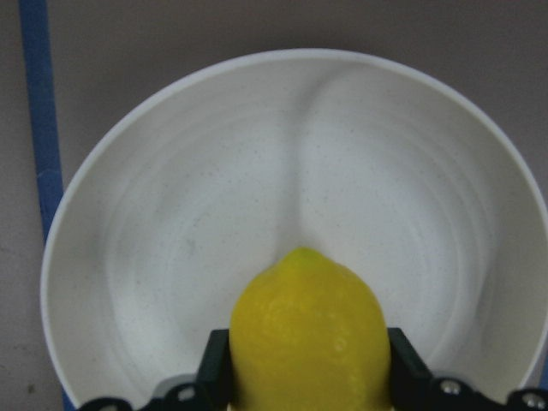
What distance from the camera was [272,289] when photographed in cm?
13.5

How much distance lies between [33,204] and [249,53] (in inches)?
4.24

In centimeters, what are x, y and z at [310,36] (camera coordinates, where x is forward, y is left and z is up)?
(15.2, -1.3, 6.5)

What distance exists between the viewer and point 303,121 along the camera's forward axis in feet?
0.510

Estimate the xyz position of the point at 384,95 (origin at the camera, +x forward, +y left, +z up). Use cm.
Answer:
(14.4, -3.9, 4.0)

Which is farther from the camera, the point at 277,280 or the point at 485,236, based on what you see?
the point at 485,236

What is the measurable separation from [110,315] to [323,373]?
9.7 centimetres

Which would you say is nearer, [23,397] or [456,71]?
[456,71]

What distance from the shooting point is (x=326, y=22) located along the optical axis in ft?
0.497

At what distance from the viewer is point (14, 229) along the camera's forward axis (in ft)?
0.547

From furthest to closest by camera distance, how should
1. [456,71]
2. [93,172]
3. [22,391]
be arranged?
[22,391], [456,71], [93,172]

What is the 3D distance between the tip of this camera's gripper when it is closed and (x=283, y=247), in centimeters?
4.2

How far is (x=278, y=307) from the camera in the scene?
129 mm

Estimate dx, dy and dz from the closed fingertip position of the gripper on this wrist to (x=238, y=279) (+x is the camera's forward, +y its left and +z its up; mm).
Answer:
(13, 28, 25)

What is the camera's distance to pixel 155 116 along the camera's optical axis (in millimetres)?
135

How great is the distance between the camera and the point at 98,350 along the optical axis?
6.52 inches

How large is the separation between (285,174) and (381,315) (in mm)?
65

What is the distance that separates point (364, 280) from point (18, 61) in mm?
165

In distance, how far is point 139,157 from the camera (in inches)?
5.77

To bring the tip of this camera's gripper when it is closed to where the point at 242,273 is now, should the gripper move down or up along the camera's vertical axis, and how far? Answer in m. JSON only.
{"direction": "up", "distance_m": 0.028}

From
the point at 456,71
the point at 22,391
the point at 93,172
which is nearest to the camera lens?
the point at 93,172

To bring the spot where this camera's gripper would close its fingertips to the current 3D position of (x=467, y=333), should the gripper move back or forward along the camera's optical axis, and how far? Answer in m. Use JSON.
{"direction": "forward", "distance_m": 0.020}

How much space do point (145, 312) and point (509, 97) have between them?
7.00 inches

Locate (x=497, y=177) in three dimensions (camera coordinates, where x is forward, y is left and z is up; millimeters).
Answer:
(151, -84, 11)

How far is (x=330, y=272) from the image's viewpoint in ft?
0.452

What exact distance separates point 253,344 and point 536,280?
0.375 ft

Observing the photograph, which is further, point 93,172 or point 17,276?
point 17,276
